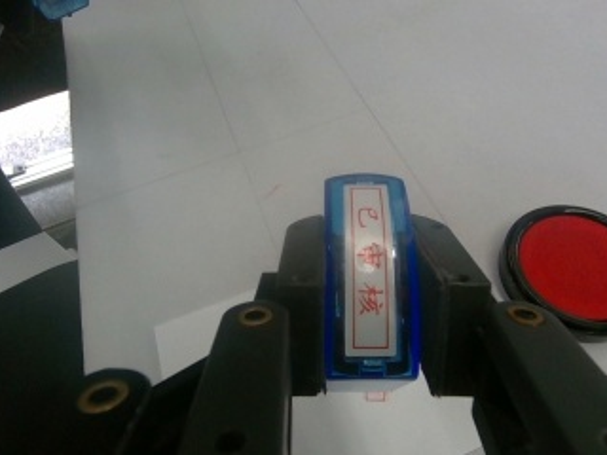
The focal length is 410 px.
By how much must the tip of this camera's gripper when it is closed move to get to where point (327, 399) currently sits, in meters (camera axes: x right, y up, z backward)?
(-0.005, -0.070, -0.071)

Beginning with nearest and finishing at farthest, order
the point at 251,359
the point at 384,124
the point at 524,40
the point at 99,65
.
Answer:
the point at 251,359 < the point at 384,124 < the point at 524,40 < the point at 99,65

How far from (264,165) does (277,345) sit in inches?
8.17

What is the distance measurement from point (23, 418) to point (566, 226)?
0.923ft

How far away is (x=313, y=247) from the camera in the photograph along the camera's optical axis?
91 millimetres

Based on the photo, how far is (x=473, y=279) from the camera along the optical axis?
0.075 m

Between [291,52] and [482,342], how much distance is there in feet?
0.976

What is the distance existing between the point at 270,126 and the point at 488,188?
145 mm

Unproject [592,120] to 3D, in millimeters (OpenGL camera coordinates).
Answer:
(183, 68, -249)

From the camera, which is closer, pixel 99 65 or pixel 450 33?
pixel 450 33

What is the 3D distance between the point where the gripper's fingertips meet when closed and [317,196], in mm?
135

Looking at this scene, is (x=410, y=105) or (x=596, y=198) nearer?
(x=596, y=198)

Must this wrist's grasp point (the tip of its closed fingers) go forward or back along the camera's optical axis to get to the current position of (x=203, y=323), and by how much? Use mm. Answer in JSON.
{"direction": "forward", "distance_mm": 99}

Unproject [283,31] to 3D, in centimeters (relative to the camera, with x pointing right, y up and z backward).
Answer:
(-1.6, 16.1, -33.7)

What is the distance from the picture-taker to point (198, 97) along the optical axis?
12.01 inches

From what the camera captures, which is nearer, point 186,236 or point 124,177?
point 186,236

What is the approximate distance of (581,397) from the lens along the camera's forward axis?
0.050 m

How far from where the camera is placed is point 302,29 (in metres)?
0.335

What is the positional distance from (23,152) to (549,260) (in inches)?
62.48

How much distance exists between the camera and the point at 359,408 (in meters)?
0.179

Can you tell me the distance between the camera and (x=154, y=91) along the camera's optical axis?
0.315 meters

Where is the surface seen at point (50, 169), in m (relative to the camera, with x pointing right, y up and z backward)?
(-0.784, 0.180, -1.319)

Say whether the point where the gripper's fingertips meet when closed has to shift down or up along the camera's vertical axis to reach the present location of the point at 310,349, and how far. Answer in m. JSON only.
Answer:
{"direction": "down", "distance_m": 0.017}

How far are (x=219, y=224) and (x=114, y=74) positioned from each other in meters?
0.180

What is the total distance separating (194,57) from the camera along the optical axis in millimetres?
332

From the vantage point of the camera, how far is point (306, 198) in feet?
0.801

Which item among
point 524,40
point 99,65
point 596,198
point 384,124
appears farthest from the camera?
point 99,65
